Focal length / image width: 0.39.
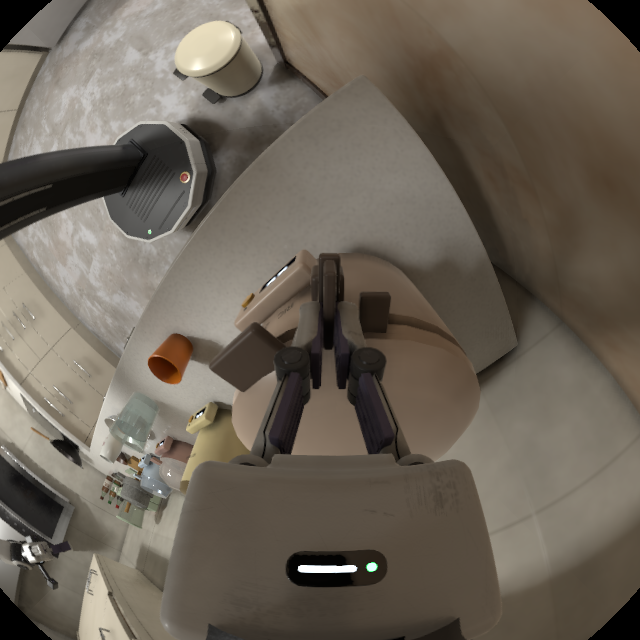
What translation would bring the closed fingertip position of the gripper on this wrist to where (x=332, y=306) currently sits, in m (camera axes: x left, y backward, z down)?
(-0.002, 0.010, -0.014)

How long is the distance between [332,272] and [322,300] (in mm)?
31

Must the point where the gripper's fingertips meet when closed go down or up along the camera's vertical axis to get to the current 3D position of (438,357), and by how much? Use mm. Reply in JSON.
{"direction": "down", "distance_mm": 19}

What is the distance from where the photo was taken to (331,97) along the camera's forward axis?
215 mm

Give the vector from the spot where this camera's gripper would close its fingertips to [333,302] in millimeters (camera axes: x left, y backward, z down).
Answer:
(-2, 11, -16)

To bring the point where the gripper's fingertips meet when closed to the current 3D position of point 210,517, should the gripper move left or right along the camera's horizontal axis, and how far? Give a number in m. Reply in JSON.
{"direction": "left", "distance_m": 0.028}

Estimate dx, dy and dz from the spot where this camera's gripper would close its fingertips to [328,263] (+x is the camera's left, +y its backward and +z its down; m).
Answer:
(0.000, 0.010, -0.036)

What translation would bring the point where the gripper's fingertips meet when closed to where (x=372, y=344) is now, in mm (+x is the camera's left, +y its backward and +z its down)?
(-30, -26, 8)

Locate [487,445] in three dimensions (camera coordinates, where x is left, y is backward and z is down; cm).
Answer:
(-30.6, -34.8, 22.9)

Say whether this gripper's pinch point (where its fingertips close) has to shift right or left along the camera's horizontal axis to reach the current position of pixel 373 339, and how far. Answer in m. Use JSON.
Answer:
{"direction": "right", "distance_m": 0.030}

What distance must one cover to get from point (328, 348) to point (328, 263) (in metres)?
0.05

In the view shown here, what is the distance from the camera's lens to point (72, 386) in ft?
3.78

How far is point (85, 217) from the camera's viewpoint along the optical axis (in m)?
1.03

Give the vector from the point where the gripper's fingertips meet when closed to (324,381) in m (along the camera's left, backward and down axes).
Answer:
(0.002, -0.029, 0.034)

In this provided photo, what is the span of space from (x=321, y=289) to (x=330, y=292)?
0.067 ft

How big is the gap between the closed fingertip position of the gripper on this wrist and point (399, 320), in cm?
7.6

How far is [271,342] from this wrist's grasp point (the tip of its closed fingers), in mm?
47

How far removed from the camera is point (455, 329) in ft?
1.30

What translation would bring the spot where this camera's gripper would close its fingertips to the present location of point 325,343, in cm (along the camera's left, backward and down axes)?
(0.2, -0.3, 0.5)

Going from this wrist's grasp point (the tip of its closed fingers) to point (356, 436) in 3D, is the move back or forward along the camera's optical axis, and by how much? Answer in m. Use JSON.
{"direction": "forward", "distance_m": 0.053}
